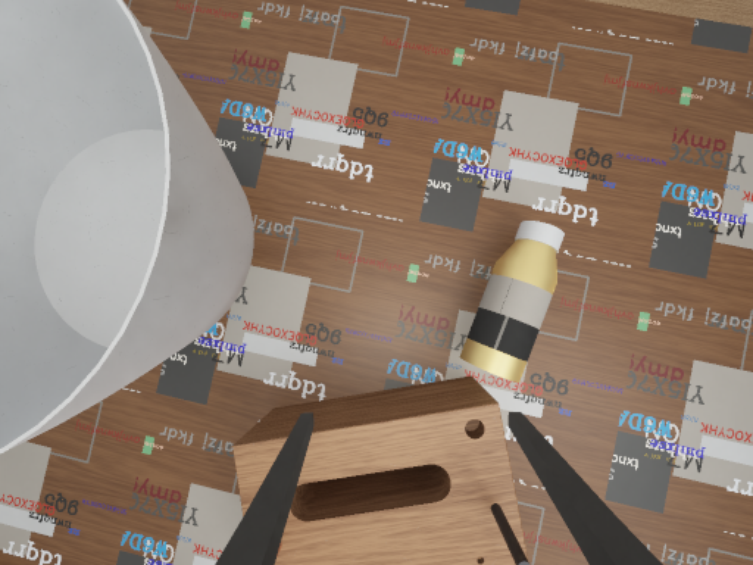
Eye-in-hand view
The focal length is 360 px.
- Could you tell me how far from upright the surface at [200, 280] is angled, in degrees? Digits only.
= 10
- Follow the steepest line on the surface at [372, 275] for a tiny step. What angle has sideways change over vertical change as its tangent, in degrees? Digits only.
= 90
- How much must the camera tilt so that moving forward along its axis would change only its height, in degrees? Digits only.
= 4
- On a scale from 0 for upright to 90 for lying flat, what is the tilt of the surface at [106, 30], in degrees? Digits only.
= 10
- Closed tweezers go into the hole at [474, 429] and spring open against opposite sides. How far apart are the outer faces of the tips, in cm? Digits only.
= 1.1
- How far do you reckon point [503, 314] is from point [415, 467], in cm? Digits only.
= 12.1
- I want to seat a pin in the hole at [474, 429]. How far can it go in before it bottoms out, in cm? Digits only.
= 1.3
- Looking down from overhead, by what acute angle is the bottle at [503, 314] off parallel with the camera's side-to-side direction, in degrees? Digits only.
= 69
